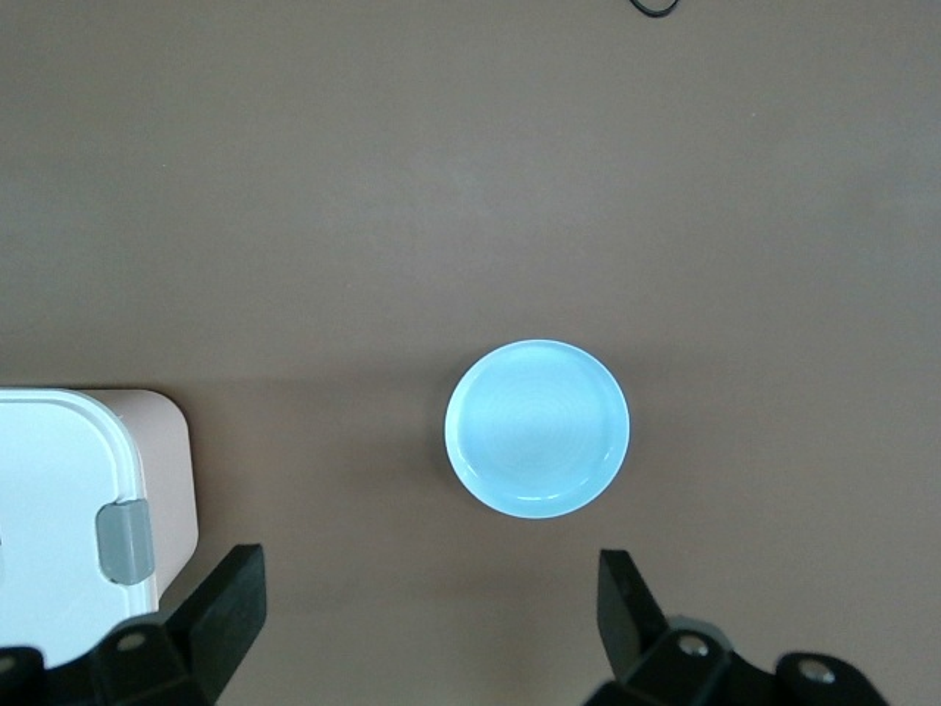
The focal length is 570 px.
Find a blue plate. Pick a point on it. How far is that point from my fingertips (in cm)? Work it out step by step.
Where the fingertips would meet: pixel (436, 562), depth ≈ 16.4 cm
Blue plate: pixel (537, 422), depth ≈ 58.9 cm
Ahead = object depth - fingertip depth = 58.9 - 16.4 = 42.5 cm
Right of the fingertips ≈ 7.6 cm
Down from the fingertips ≈ 1.0 cm
Total distance = sqrt(ahead^2 + right^2 + down^2) = sqrt(42.5^2 + 7.6^2 + 1.0^2) = 43.2 cm
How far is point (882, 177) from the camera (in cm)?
55.7
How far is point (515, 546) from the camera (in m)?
0.610
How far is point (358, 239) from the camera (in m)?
0.564
